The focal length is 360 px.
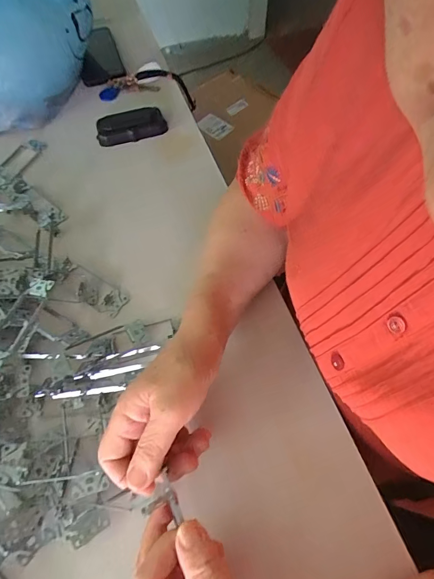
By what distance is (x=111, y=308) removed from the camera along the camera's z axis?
0.424 meters

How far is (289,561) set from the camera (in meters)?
0.303

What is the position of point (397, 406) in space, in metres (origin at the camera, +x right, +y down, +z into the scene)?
(0.125, 0.082, 0.248)

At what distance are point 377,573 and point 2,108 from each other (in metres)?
0.730

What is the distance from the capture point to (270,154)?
1.131 feet

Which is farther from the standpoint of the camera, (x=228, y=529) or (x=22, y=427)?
(x=22, y=427)

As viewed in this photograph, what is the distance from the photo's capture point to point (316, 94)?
0.266 meters

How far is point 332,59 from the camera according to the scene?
0.244m

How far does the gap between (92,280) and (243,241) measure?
7.64 inches

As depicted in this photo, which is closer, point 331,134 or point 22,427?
point 331,134

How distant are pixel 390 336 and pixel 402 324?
13mm

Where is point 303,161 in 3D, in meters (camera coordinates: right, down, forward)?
(0.073, -0.107, 0.299)

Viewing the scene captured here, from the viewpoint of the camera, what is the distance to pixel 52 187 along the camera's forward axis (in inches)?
20.83

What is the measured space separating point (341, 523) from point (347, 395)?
121 millimetres

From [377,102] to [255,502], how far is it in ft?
1.110

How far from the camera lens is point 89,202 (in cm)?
57.6

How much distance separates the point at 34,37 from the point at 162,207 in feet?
1.051

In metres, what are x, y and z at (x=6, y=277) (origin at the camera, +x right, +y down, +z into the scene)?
(-0.242, -0.014, 0.409)

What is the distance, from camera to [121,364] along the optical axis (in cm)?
39.3

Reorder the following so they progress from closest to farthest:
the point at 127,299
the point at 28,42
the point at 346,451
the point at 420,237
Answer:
the point at 420,237 < the point at 346,451 < the point at 127,299 < the point at 28,42

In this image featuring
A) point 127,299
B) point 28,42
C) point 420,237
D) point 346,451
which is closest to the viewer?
point 420,237

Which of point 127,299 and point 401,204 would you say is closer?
point 401,204

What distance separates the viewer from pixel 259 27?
1.749 metres
